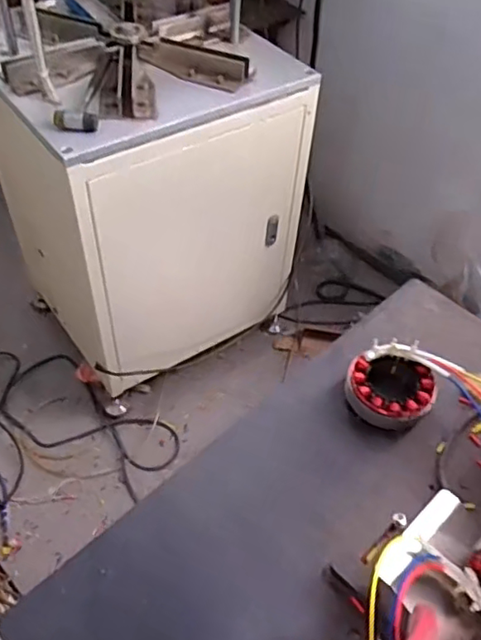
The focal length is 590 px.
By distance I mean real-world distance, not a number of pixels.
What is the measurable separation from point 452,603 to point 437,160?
150.7 centimetres

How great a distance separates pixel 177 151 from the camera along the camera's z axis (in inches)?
42.69

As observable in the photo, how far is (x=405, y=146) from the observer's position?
5.866ft

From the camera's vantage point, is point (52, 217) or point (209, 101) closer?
point (209, 101)

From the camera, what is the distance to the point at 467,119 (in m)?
1.68

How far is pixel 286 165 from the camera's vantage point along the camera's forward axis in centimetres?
128.5

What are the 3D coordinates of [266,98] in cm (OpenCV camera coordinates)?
(4.7, -41.2, 114.7)

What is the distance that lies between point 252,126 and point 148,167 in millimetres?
232

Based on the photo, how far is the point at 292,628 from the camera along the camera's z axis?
1.578 feet

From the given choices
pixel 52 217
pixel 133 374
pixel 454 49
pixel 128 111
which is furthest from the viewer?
pixel 454 49

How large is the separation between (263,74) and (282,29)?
0.64 meters

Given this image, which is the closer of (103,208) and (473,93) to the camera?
(103,208)

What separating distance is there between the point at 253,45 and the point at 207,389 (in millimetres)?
838

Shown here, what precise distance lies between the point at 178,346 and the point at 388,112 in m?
0.92

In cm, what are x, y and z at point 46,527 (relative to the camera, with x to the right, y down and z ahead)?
(-45.0, 48.3, 133.1)

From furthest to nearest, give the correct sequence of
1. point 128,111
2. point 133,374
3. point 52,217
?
1. point 133,374
2. point 52,217
3. point 128,111

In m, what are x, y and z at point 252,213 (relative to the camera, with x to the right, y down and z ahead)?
(0.026, -0.231, 1.326)

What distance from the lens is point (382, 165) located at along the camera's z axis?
1843 millimetres

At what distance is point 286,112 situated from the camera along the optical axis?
1195 millimetres

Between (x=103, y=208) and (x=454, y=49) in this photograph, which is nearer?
(x=103, y=208)

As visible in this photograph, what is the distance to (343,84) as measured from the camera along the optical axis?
5.731 ft

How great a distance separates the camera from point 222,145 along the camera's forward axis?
3.762 ft

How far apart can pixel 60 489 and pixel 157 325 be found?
18.21 inches
